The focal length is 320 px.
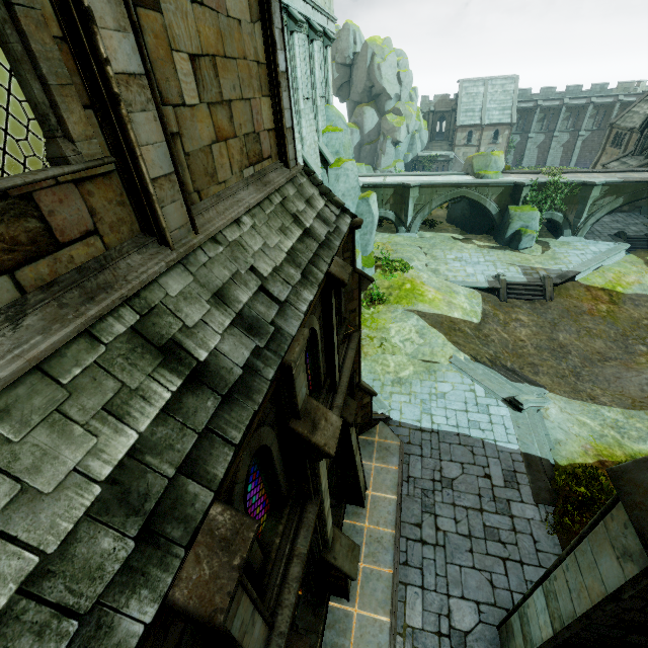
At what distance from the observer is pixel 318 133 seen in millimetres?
18125

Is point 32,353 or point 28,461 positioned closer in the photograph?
point 28,461

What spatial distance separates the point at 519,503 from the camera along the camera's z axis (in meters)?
11.3

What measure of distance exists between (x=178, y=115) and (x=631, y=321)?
28096 mm

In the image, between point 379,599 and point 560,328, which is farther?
point 560,328

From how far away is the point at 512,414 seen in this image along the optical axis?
14352 millimetres

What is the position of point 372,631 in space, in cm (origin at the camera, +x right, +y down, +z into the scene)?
(129, 825, 870)

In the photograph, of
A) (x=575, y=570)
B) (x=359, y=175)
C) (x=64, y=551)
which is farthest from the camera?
(x=359, y=175)

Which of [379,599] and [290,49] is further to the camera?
[290,49]

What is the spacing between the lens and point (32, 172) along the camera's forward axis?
7.84ft

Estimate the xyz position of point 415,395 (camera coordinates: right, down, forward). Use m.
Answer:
(4.41, 3.44, 15.60)

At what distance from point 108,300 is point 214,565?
7.68 ft

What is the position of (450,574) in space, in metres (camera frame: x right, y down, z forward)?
(3.83, 7.61, 9.84)

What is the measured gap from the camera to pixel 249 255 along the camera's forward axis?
468 cm

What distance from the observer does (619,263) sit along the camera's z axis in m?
26.9

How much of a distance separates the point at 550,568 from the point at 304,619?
6.01m

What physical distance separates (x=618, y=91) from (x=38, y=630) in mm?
80078

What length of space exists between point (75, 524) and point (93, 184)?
8.83 feet

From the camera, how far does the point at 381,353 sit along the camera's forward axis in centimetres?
1819

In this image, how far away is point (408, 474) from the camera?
1246cm

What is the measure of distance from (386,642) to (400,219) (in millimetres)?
30169

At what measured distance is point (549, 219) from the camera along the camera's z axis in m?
28.7

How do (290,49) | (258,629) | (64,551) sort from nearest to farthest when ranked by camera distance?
(64,551) → (258,629) → (290,49)
